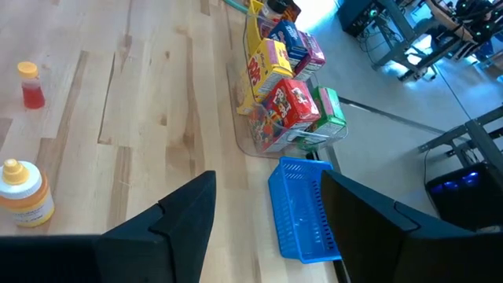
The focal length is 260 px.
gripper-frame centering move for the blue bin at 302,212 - 7.9 centimeters right and 21.4 centimeters down.
